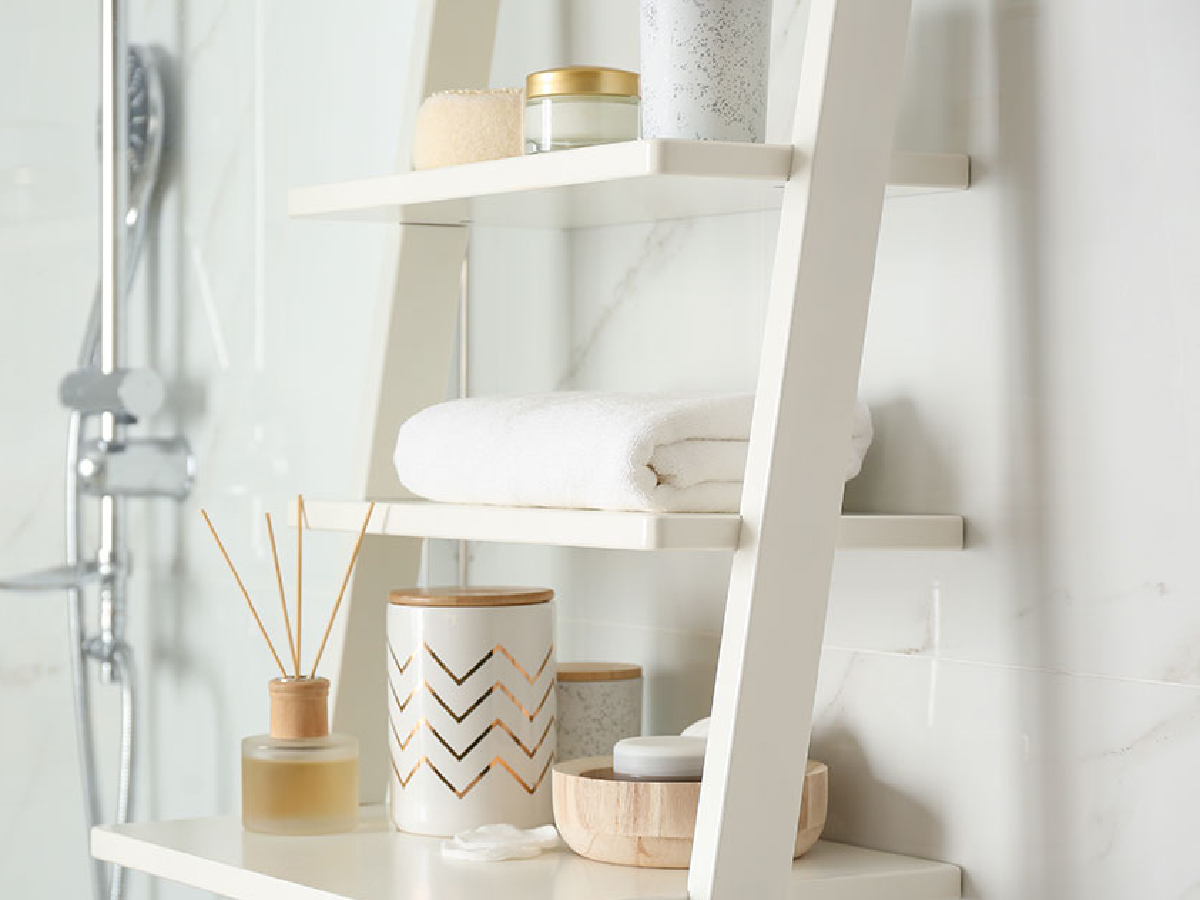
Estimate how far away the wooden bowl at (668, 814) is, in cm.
207.1
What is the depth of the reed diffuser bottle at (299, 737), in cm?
219.8
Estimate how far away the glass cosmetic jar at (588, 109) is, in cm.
207.9
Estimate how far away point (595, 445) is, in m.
2.064
